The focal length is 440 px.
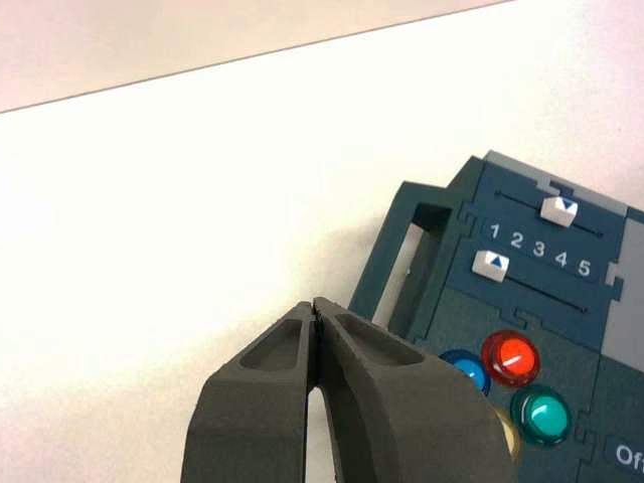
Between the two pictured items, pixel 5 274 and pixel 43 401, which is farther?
pixel 5 274

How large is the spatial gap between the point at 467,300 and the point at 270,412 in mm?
220

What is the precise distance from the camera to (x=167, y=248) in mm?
346

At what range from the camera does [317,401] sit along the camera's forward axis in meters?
0.321

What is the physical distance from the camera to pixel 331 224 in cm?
37.2

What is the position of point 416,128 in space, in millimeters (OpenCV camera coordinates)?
(87, -106, 418)

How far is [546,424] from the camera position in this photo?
0.794 ft

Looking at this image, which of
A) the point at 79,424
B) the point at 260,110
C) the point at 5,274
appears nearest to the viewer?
the point at 79,424

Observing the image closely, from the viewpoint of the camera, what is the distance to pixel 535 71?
46.0 centimetres

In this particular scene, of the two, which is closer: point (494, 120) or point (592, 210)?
point (592, 210)

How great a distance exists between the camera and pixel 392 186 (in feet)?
1.287

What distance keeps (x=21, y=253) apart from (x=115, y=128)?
13.5cm

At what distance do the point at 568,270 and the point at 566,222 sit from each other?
30 mm

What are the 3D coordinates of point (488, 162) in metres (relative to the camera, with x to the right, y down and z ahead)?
(0.113, -0.054, 0.309)

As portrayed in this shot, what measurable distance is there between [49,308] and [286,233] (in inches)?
7.64

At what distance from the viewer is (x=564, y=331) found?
0.271 m

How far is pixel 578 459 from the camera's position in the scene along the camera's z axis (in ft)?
0.806

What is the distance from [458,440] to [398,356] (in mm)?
26

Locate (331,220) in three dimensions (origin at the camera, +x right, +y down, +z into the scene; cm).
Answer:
(0.7, -1.7, 37.3)

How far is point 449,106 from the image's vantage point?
431 mm

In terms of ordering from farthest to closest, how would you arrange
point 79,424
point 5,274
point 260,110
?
1. point 260,110
2. point 5,274
3. point 79,424

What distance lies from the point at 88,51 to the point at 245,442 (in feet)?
1.281

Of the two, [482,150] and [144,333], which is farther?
[482,150]
